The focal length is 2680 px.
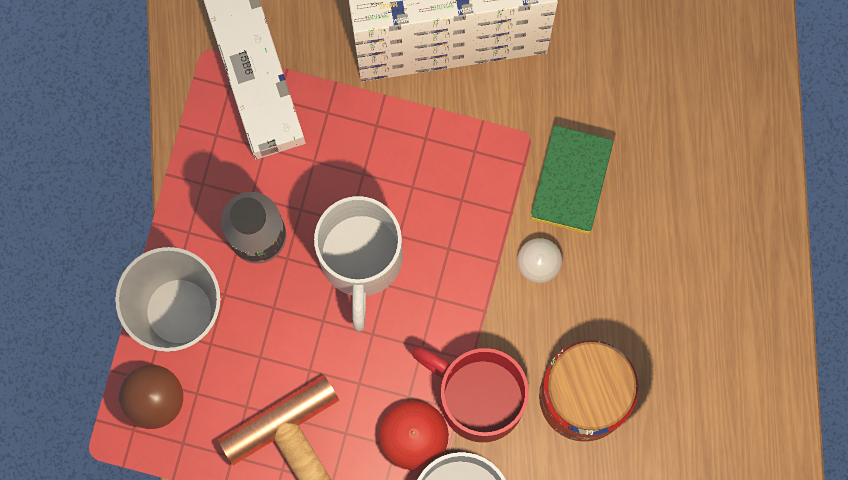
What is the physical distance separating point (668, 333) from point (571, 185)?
0.158 metres

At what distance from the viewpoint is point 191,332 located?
7.837ft

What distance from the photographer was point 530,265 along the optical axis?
2.363m

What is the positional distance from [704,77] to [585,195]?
0.158 m

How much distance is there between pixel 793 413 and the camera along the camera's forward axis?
2381mm

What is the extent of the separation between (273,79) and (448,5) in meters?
0.237

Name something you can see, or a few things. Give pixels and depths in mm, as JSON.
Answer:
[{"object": "bottle", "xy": [253, 227], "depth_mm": 2274}]

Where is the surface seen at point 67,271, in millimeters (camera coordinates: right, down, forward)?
(-437, 39, 3287)

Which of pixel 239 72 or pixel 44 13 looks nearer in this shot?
pixel 239 72

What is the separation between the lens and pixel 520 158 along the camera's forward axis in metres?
2.412

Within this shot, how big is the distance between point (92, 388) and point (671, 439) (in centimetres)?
108.6

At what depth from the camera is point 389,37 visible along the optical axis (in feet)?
7.379

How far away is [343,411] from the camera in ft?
7.818

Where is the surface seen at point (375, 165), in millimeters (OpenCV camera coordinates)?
(-44, -67, 2412)

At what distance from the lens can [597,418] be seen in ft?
7.385

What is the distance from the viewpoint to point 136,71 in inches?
130.67

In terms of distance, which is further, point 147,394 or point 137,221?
point 137,221
